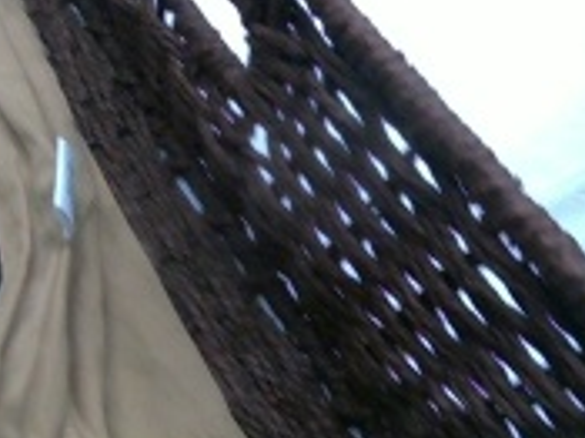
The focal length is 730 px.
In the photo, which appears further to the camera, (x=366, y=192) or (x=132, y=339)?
(x=132, y=339)

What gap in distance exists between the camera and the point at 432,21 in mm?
339

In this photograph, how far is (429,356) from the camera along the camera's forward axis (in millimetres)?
178

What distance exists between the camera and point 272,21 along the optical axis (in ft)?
0.614

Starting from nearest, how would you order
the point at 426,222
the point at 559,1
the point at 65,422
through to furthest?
the point at 426,222
the point at 65,422
the point at 559,1

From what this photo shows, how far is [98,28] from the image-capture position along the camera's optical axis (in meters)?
0.291

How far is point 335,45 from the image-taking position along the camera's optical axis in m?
0.172

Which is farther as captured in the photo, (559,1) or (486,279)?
(559,1)

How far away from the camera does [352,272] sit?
19.5cm

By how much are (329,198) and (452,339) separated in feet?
0.163

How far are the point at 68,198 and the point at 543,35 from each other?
0.816 ft

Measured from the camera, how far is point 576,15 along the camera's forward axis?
0.362 metres

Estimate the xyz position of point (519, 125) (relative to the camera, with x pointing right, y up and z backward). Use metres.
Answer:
(0.098, 0.040, -0.313)

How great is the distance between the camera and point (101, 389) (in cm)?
20.1

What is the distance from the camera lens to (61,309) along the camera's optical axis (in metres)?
0.197

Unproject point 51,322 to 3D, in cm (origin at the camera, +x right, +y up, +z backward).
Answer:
(-6.5, -2.8, -19.4)

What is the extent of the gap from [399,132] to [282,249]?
0.072m

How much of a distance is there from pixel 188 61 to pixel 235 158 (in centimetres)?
3.6

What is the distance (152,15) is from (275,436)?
0.457 feet

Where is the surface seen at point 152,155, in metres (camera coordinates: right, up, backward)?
(-0.052, 0.024, -0.267)

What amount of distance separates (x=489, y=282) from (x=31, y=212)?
0.137m

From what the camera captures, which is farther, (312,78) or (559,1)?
(559,1)

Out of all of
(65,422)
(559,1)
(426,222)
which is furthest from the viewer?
(559,1)
